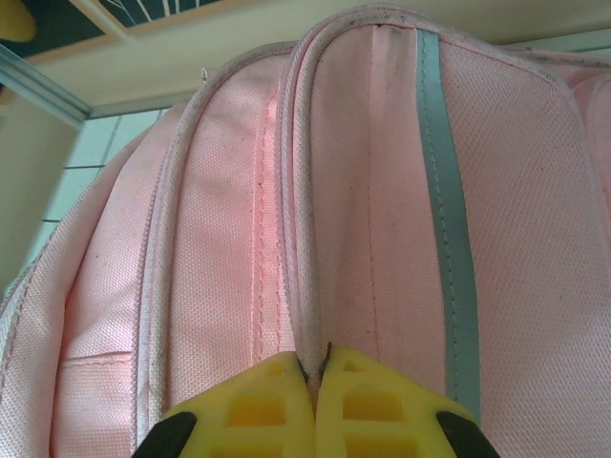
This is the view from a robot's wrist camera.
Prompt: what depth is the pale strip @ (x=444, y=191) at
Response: 13.3 cm.

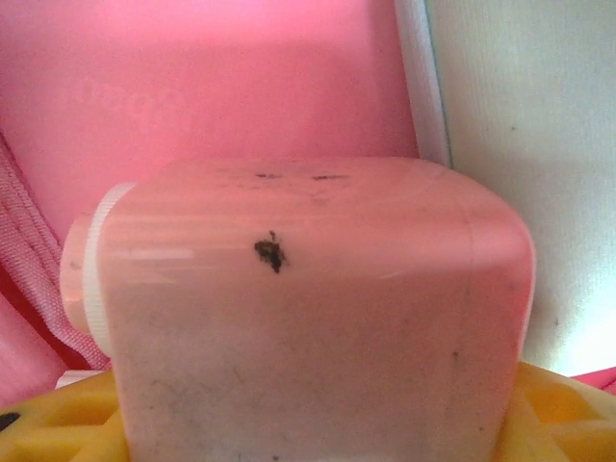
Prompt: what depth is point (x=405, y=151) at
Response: 10.3 cm.

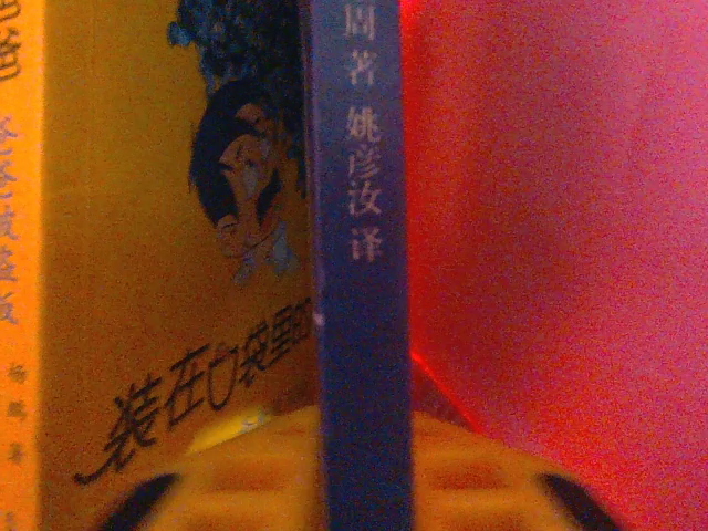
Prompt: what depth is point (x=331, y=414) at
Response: 5.4 cm.

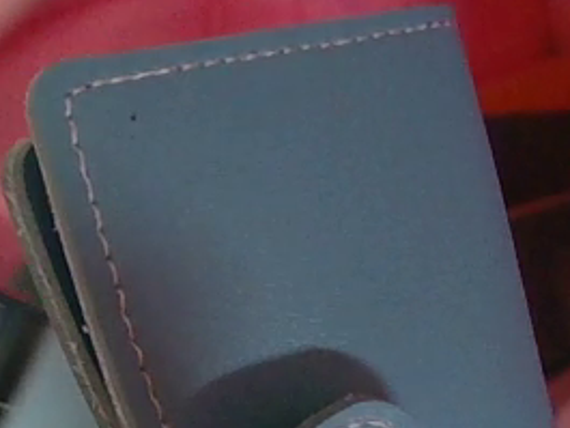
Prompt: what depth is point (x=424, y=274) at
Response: 10.6 cm.

